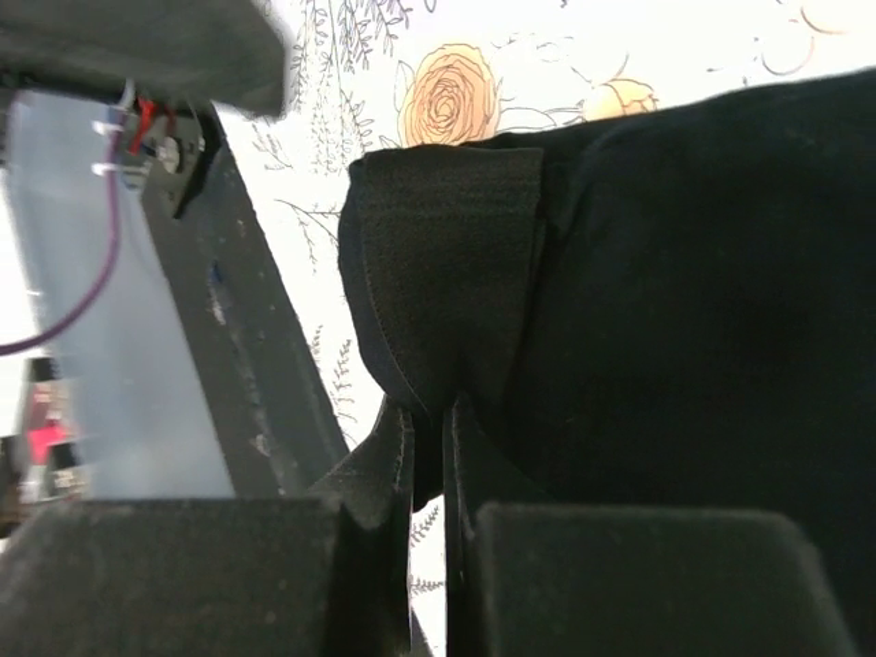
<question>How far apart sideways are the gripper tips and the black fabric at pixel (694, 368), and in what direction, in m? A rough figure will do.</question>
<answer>0.05 m right</answer>
